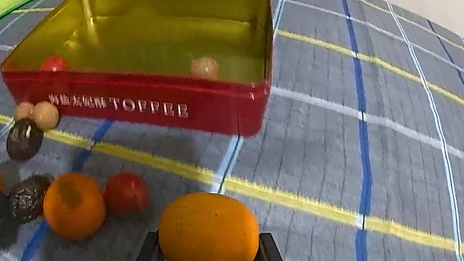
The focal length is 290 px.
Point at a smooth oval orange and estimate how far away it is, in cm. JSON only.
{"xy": [208, 234], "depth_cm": 10.2}
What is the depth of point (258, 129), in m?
0.22
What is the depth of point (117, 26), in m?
0.31
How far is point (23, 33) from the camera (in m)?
0.32
